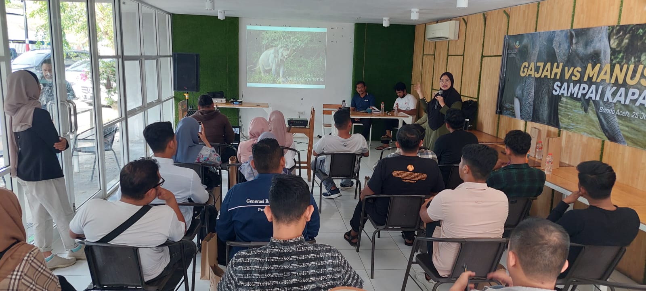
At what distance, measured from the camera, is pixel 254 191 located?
7.31 ft

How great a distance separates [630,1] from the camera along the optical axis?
3385mm

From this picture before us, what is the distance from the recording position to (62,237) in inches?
127

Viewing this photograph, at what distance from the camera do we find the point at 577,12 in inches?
158

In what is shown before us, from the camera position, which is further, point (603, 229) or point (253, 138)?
point (253, 138)

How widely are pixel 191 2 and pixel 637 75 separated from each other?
549 centimetres

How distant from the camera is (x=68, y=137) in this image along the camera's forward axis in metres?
3.78

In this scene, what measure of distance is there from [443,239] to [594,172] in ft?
3.13

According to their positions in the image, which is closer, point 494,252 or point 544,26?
point 494,252

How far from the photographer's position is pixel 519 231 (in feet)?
4.82

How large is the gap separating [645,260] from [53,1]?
214 inches

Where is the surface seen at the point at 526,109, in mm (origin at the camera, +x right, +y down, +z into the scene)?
(2399, -429, 4801)

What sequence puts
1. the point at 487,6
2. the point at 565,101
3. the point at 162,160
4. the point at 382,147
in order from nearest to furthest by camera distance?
the point at 162,160, the point at 565,101, the point at 487,6, the point at 382,147

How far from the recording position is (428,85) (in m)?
7.90

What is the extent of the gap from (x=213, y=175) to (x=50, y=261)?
1374 millimetres

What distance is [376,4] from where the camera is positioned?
541 centimetres

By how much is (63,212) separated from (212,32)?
18.9 ft

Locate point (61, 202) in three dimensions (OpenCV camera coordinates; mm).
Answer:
(-2008, 441, 3129)

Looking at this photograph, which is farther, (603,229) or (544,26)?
(544,26)

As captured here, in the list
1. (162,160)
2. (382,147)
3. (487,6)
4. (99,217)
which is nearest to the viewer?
(99,217)

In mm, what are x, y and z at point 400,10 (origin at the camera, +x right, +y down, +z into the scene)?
(1159, -2017, 6066)

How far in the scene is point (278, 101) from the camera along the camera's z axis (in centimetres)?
870

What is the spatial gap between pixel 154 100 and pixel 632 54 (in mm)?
6648
